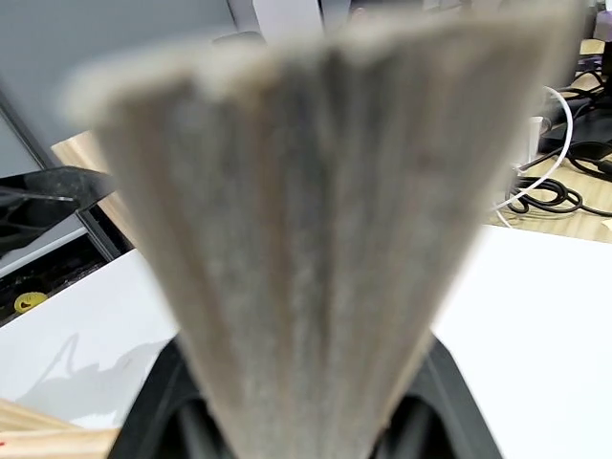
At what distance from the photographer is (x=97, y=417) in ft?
0.900

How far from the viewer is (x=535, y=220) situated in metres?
0.357

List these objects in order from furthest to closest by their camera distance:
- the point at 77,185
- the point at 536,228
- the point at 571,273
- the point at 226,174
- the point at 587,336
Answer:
the point at 536,228 → the point at 571,273 → the point at 587,336 → the point at 77,185 → the point at 226,174

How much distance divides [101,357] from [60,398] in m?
0.052

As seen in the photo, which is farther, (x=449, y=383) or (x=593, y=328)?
(x=593, y=328)

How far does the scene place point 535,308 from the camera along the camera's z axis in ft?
0.842

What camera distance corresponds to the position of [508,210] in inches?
15.09

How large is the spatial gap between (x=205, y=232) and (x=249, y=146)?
14 millimetres

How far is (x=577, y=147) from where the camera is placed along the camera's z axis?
0.446 meters

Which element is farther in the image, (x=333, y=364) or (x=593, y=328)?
(x=593, y=328)

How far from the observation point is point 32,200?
0.536 feet

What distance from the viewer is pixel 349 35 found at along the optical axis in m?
0.036

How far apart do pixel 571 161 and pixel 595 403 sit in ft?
1.320

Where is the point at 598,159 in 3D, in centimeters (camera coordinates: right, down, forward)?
(43.3, -12.9, 42.4)

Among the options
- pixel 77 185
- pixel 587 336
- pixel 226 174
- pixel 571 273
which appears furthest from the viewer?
pixel 571 273

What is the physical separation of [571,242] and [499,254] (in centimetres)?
7.2

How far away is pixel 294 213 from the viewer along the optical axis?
4.4 centimetres

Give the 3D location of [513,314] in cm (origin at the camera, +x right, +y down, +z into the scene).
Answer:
(18.4, 6.0, 25.7)

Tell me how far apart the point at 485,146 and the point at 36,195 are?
0.710 ft

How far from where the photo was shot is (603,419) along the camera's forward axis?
0.179 meters

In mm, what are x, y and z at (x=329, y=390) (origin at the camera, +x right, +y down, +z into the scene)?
(5, 29, 58)

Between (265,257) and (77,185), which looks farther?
(77,185)
